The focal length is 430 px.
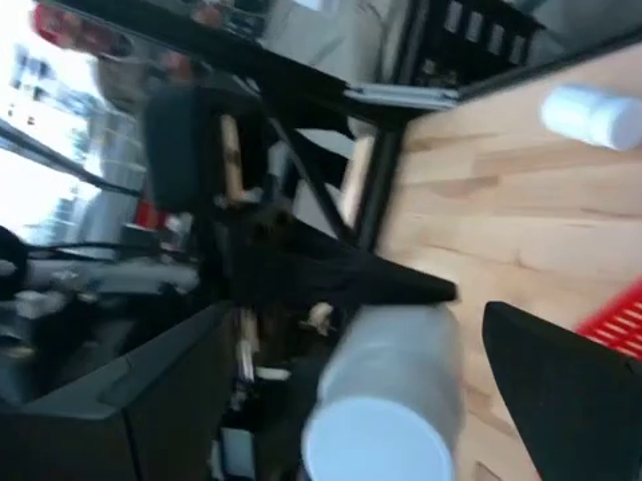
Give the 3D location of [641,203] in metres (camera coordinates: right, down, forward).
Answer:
(0.226, -0.026, 0.303)

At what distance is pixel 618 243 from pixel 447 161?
249 mm

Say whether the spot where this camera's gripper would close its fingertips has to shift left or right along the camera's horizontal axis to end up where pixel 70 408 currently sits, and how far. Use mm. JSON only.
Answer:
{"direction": "left", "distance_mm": 44}

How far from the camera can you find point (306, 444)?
0.339 feet

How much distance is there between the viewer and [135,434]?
2.37 inches

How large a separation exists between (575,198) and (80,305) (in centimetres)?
36.3

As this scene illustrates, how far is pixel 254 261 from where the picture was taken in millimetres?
145

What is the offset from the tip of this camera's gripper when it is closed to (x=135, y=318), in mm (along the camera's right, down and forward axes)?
(-69, 5, 28)

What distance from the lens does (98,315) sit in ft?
0.429

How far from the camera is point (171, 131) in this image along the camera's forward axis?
0.134 m

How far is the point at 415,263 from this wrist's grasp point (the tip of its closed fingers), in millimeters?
447

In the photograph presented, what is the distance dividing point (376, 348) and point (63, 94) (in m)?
3.759

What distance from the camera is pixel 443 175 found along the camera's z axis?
530 millimetres

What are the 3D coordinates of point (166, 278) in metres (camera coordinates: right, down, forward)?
(-0.057, 0.014, 0.160)

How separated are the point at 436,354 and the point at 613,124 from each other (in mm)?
275

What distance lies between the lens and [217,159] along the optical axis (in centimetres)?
13.9

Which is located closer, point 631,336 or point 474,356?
point 631,336

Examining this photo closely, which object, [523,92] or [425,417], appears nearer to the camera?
[425,417]

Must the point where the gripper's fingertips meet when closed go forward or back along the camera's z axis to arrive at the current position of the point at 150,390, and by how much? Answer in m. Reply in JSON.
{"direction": "back", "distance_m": 0.045}

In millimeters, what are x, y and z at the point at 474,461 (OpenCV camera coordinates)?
(137, 199, 383)

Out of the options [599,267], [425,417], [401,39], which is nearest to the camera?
[425,417]

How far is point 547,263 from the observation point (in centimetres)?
36.4

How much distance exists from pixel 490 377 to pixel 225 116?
35.0cm

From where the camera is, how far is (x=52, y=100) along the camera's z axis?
3.140 meters

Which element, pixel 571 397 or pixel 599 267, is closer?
pixel 571 397

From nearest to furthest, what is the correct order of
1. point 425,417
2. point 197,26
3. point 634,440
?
point 634,440
point 425,417
point 197,26

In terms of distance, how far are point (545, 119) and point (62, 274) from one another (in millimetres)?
362
